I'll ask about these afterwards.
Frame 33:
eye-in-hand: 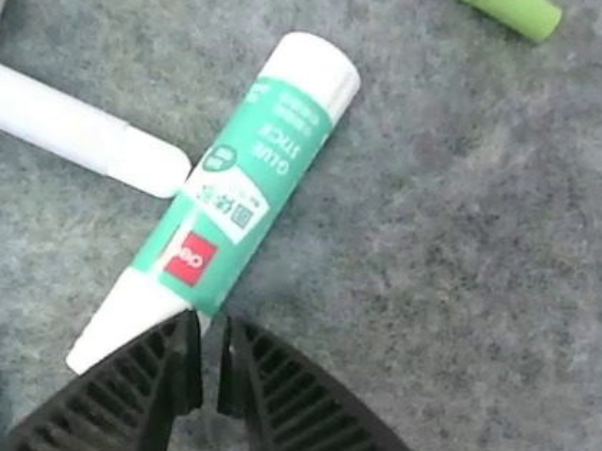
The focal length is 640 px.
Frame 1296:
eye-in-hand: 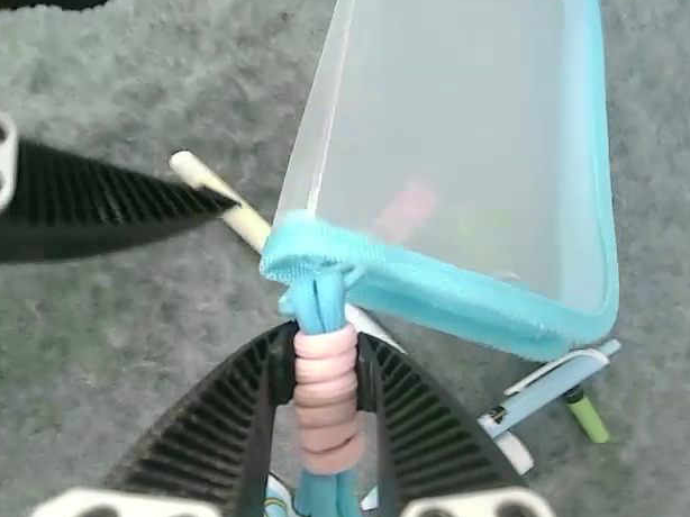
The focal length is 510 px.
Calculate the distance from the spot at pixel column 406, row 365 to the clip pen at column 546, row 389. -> 151 millimeters.
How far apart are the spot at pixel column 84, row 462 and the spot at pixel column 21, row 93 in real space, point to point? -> 169 millimeters.
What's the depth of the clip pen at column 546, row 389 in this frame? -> 240 millimeters.
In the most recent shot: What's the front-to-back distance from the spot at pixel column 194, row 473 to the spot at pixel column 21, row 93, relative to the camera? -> 151 millimeters.
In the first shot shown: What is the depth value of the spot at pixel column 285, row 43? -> 138 millimeters.
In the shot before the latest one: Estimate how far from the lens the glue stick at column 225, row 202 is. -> 128 millimeters.
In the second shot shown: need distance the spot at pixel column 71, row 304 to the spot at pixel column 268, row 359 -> 151 millimeters.
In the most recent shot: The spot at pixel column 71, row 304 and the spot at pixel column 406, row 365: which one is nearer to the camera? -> The spot at pixel column 406, row 365.
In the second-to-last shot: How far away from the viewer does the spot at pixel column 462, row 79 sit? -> 158 millimeters.
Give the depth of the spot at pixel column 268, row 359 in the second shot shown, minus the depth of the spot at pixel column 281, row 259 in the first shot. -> -21 millimeters.
